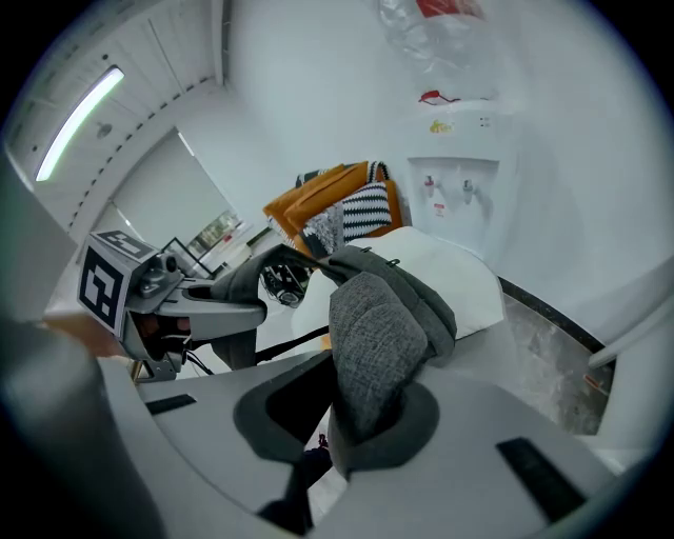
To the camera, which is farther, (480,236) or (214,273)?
(214,273)

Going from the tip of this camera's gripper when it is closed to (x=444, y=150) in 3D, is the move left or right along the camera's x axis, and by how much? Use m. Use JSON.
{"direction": "right", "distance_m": 0.238}

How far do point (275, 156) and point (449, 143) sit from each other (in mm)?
2547

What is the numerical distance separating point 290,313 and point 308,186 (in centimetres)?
90.3

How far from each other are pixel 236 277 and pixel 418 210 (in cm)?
52.8

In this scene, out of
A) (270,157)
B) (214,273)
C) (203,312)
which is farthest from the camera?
(214,273)

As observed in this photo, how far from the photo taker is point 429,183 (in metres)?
0.35

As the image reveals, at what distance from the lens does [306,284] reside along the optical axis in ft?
3.84

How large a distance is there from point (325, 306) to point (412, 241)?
434 millimetres

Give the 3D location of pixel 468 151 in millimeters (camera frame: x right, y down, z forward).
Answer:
(261, -248, 229)

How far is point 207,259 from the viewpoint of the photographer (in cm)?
223.8

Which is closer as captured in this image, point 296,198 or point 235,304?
point 235,304

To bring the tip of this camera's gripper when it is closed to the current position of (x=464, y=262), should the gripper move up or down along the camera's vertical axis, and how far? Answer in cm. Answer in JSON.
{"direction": "up", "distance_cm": 7.3}

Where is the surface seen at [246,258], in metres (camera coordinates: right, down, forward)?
(-1.421, -0.182, 2.166)

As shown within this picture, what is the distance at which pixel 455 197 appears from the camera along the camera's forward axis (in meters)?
0.35

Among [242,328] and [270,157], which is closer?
[242,328]

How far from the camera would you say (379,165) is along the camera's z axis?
0.80 meters

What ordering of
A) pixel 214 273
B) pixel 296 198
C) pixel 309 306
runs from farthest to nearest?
1. pixel 214 273
2. pixel 296 198
3. pixel 309 306

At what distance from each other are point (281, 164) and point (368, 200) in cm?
196.3

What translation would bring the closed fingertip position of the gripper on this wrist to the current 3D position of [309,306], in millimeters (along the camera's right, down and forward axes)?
(-147, 118, 618)

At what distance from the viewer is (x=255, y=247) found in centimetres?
236.5

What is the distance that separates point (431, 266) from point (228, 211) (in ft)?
10.18

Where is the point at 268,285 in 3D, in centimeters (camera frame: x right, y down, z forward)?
(-50.4, 10.4, 102.3)

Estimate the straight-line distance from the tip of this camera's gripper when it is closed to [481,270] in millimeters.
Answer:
406

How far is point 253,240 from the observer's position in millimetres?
2580

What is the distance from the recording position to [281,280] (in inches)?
41.16

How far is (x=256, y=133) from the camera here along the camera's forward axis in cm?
180.6
